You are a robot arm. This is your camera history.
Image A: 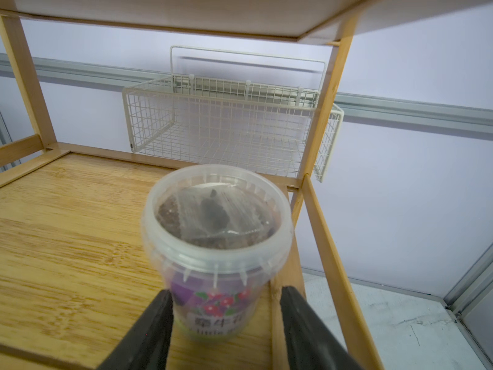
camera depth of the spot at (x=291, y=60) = 36.6 cm.
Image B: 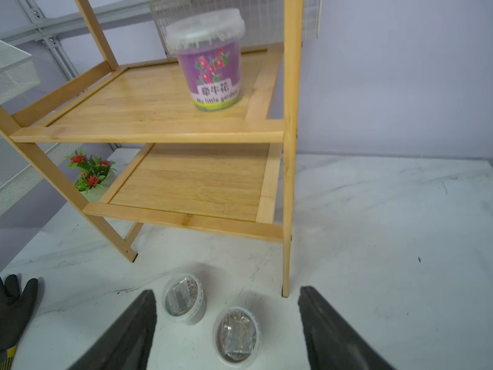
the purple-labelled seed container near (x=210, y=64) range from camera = 17.4 cm.
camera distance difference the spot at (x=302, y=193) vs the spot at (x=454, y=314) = 18.7 cm.
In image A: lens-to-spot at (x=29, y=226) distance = 14.6 cm.
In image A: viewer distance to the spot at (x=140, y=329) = 6.7 cm.
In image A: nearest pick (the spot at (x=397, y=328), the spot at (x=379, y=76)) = The spot at (x=379, y=76).
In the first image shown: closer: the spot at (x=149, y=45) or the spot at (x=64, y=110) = The spot at (x=149, y=45).
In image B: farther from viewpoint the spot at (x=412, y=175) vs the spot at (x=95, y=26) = The spot at (x=412, y=175).
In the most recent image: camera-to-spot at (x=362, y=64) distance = 47.4 cm.
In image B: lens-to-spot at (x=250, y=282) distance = 40.3 cm.
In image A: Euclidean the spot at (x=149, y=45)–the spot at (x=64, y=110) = 27.3 cm.
